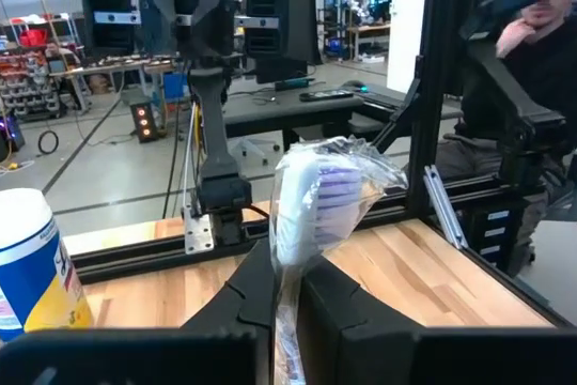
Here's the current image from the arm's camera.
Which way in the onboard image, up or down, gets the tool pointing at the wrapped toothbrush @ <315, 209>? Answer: up
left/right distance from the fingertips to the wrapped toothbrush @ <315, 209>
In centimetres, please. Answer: 0.4 cm to the right
